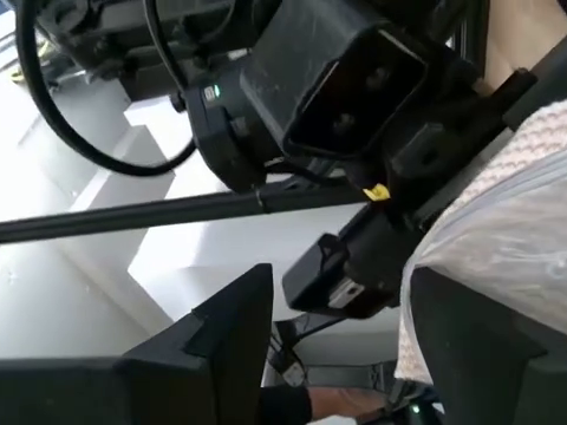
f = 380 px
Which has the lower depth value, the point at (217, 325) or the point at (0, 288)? point at (217, 325)
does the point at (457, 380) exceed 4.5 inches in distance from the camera no
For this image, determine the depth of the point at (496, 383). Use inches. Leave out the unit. 2.5
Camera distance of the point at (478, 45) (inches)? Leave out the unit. 14.7
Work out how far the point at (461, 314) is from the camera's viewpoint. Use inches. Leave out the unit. 2.9
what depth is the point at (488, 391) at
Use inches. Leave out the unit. 2.6
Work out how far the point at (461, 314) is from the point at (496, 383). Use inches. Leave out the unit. 0.6
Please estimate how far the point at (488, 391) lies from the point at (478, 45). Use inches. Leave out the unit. 15.8
